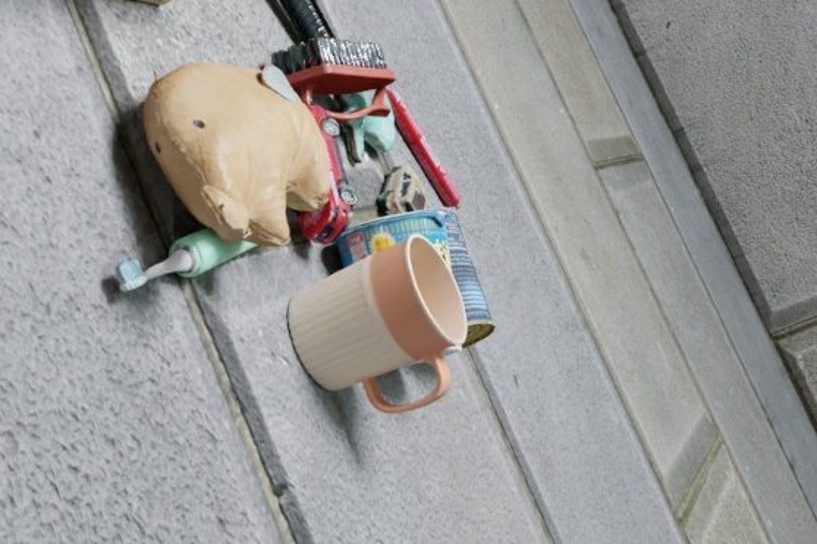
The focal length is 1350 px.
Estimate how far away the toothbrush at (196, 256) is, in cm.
88.9
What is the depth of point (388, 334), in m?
0.93
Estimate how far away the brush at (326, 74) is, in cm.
117.3
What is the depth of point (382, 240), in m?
1.02
